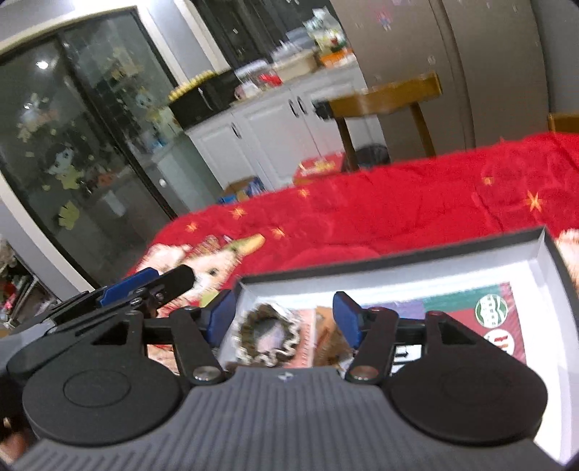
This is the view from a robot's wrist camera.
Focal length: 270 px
1. Is point (437,82) further away from the camera than point (352,226)?
A. No
B. Yes
B
2. What's the as-the-crow-flies distance from the shallow black-rimmed box near (398,270) to point (124,198)?
A. 3.943 meters
B. 1.816 meters
B
3. Looking at this photo, what's the depth of the frilly brown fabric scrunchie near (268,335)?
A. 0.258 meters
B. 0.369 meters
A
4. Can you measure point (352,226) to the frilly brown fabric scrunchie near (268,335)?
A. 0.302 meters
B. 0.170 meters
C. 0.095 meters
B
